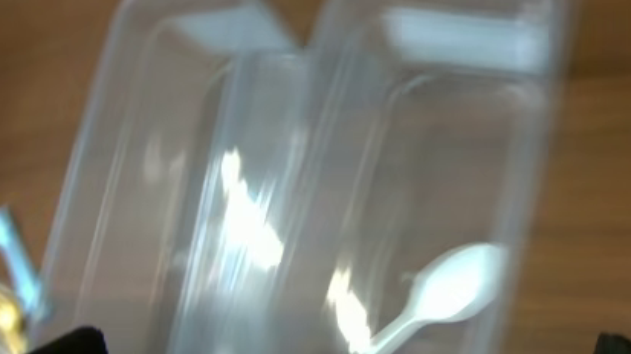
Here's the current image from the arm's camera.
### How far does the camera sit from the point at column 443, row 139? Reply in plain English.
Roughly 34.2 centimeters.

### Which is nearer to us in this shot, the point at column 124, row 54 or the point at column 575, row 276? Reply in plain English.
Pretty sure it's the point at column 575, row 276.

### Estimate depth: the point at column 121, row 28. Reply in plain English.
About 38.4 centimeters.

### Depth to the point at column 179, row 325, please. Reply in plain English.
I'd estimate 40.8 centimeters.

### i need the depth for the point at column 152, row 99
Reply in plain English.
Depth: 43.6 centimeters.

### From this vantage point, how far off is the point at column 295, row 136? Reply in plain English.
The point at column 295, row 136 sits about 40.1 centimeters away.

